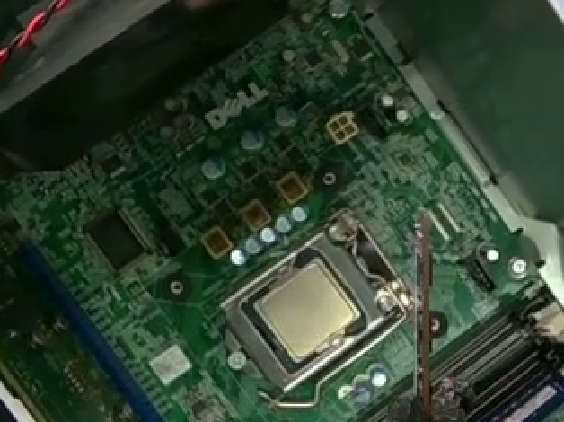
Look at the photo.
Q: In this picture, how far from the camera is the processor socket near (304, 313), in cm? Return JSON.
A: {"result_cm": 29.1}
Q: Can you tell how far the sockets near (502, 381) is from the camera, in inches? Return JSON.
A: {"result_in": 11.5}
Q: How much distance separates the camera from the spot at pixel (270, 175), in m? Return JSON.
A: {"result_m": 0.293}
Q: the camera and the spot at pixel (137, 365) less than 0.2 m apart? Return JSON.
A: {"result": false}
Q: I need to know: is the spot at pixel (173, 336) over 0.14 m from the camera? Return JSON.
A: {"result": true}
